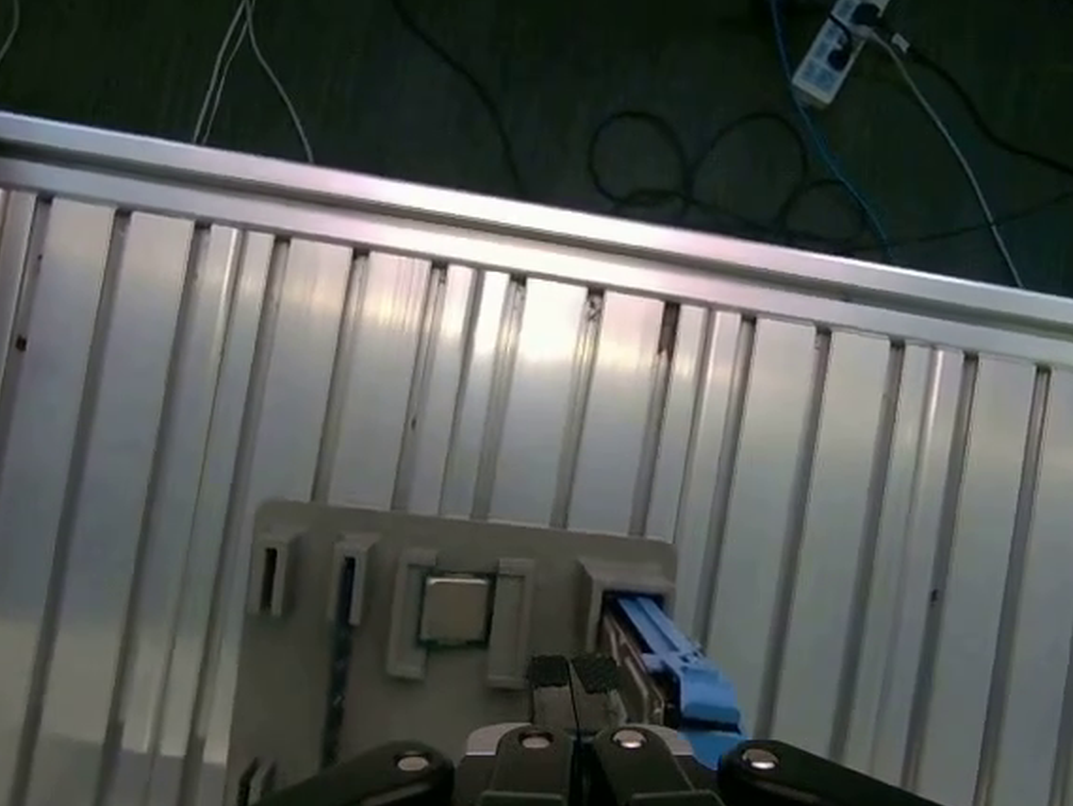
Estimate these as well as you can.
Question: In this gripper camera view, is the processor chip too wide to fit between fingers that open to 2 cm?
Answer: Yes.

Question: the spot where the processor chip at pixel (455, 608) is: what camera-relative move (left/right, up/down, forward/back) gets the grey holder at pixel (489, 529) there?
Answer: 1.6 cm left, 3.6 cm down, 1.1 cm back.

